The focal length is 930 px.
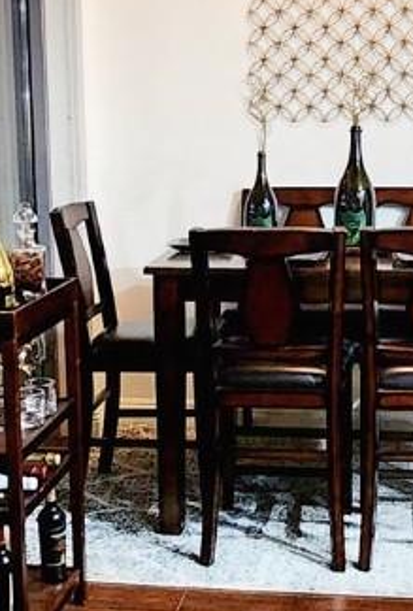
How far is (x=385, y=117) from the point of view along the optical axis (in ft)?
12.5

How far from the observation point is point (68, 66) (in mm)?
3826

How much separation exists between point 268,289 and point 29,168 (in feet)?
5.04

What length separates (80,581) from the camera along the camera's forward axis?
2.73 m

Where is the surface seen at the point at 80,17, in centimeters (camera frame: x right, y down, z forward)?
(-53, -121, 379)

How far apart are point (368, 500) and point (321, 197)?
4.64 feet

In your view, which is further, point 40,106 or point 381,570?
point 40,106

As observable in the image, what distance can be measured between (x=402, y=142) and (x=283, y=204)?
0.57 metres

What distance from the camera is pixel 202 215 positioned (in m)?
4.03

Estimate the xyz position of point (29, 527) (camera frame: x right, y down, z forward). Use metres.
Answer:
(-0.57, 0.70, 3.17)

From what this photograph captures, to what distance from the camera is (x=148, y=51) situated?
3.94 metres

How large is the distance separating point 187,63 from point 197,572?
6.88 ft

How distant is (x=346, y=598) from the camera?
270cm

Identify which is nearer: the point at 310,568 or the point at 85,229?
the point at 310,568

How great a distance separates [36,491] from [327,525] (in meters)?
1.15

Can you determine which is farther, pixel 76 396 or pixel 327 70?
pixel 327 70

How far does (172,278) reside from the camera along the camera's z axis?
9.50 feet

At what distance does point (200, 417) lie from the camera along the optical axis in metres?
2.88

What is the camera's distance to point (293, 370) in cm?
278

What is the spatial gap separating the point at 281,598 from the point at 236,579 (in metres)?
0.17

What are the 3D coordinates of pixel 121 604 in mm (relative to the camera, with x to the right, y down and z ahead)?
(-229, 804, 2713)
